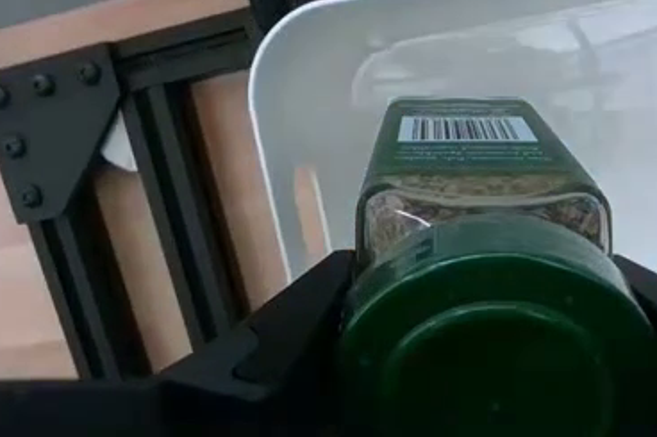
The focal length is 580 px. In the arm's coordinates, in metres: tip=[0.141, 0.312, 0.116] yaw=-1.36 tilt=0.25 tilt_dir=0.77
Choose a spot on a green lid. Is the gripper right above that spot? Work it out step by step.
Green lid: pixel (490, 321)
Where the gripper would land: (460, 281)
Offset right in the image ≈ 0.006 m
Offset up in the image ≈ 0.007 m, after correcting for the viewing angle (in raw pixels, the point is below the landing spot)
Image right, in the arm's axes = (cos(yaw), sin(yaw)) = (cos(-1.36), sin(-1.36)) = (0.209, -0.978)
Image up, in the arm's axes = (-sin(yaw), cos(yaw)) = (0.978, 0.209)
Move = offset right × image right + offset up × image up = 0.006 × (0.209, -0.978) + 0.007 × (0.978, 0.209) = (0.008, -0.004) m
Goal = tip + move = (0.141, 0.312) + (0.008, -0.004) = (0.149, 0.308) m
Distance to move = √(0.008² + (-0.004)²) = 0.009 m
Lined up (within 0.02 m)? 0.009 < 0.02, so yes
